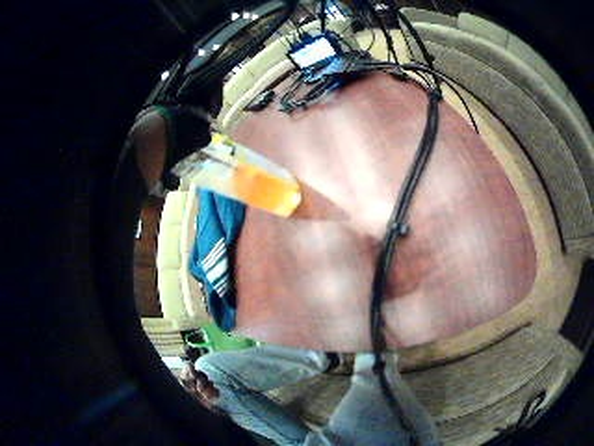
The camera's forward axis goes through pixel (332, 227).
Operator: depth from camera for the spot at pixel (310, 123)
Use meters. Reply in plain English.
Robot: The spot at pixel (310, 123) lies at roughly 0.173 m from the camera.
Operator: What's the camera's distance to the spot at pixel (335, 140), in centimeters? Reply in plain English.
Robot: The spot at pixel (335, 140) lies at roughly 13.8 cm from the camera.
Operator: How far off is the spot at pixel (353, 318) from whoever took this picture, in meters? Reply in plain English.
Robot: The z-distance from the camera to the spot at pixel (353, 318) is 0.100 m.
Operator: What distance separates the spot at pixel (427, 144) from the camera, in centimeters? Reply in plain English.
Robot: The z-distance from the camera to the spot at pixel (427, 144) is 7.4 cm.
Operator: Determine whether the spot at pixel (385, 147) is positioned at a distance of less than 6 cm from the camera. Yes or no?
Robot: No.
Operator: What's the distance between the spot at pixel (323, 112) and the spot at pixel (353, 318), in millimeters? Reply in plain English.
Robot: The vector from the spot at pixel (323, 112) to the spot at pixel (353, 318) has a length of 245 mm.
